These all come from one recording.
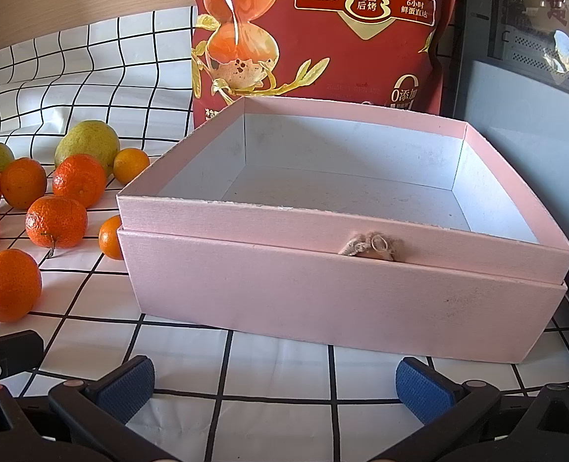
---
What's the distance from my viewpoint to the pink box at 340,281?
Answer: about 146 millimeters
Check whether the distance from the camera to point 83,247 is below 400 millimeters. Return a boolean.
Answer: true
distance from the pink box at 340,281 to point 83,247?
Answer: about 183 millimeters
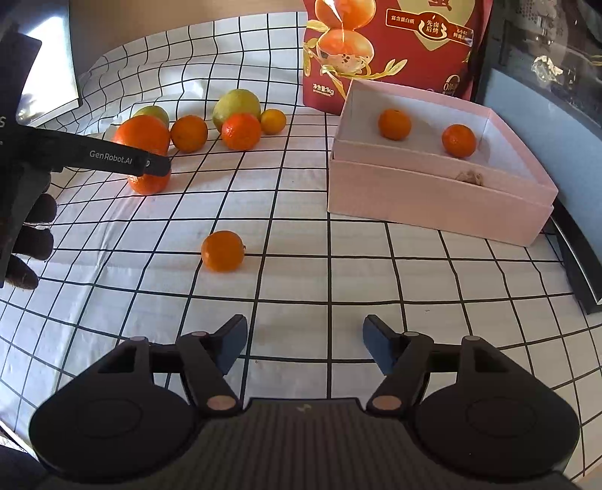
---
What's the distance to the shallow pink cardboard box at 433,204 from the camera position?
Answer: about 204 millimeters
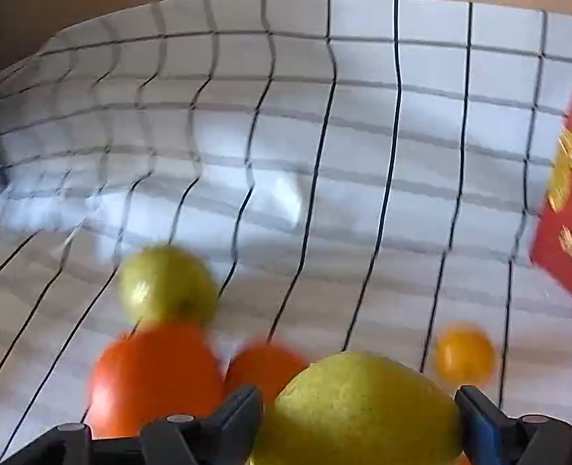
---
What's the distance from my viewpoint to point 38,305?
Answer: about 348 millimeters
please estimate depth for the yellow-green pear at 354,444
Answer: about 103 millimeters
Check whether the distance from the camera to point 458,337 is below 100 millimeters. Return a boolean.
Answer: false
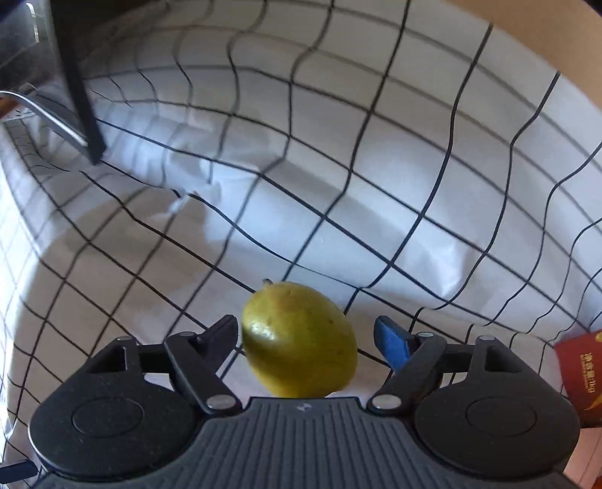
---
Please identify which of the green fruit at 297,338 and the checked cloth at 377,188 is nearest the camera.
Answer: the green fruit
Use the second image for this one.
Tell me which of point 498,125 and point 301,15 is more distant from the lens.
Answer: point 301,15
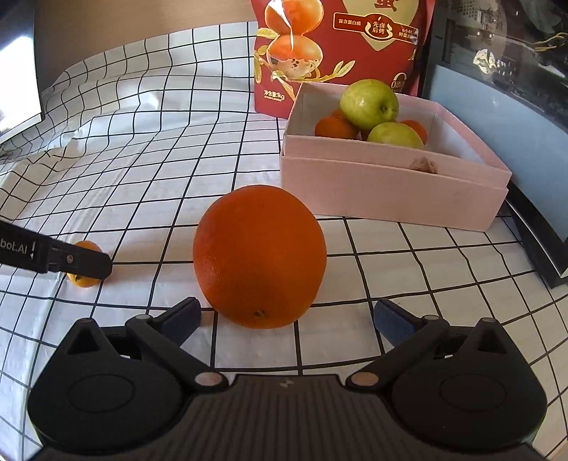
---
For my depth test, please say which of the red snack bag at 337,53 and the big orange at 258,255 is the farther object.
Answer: the red snack bag
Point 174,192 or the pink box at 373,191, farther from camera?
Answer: point 174,192
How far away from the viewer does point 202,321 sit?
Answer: about 149 millimeters
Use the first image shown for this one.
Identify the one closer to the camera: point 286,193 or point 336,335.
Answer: point 336,335
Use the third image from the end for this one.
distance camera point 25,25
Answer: about 409 millimeters
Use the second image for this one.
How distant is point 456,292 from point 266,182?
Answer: about 197 millimeters
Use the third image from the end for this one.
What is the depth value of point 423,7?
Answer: about 292 millimeters
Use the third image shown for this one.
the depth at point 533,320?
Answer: about 282 millimeters
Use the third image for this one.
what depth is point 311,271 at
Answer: about 340 millimeters
